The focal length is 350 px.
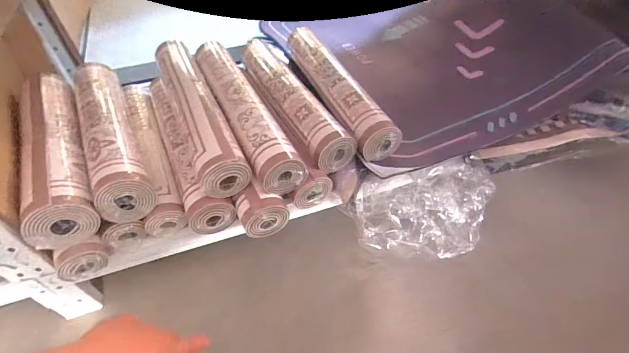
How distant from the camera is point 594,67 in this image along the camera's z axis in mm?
894

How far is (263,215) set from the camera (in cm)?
67.0

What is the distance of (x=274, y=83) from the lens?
87.4 cm

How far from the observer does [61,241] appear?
1.967 feet

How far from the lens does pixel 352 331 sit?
0.79 metres

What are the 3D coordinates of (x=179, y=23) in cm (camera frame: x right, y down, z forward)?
(-61.2, -69.6, 159.2)

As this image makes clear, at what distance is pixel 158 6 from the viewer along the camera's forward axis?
1.62 meters

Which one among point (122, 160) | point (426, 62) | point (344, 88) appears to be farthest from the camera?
point (426, 62)

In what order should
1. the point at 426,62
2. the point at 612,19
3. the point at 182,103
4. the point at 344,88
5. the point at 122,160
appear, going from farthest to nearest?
1. the point at 612,19
2. the point at 426,62
3. the point at 344,88
4. the point at 182,103
5. the point at 122,160

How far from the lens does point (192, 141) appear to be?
67.8 cm

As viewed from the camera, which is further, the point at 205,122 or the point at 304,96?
the point at 304,96

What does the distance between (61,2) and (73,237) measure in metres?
0.99

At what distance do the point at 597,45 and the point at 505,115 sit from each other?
343 mm

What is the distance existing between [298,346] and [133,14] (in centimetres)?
150.4

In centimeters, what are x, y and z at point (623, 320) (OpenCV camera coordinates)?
(94.3, 43.8, 107.1)

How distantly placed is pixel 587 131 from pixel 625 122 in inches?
3.02

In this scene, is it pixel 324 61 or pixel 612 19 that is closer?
pixel 324 61

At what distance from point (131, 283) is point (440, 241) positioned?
29.45 inches

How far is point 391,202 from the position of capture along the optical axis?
0.79 meters

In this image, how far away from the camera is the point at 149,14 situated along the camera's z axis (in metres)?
1.57

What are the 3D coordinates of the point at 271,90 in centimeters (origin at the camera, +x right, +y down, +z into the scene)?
(-10.7, -21.5, 87.4)

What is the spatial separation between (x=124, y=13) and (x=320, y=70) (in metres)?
1.10

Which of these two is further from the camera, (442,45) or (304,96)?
(442,45)
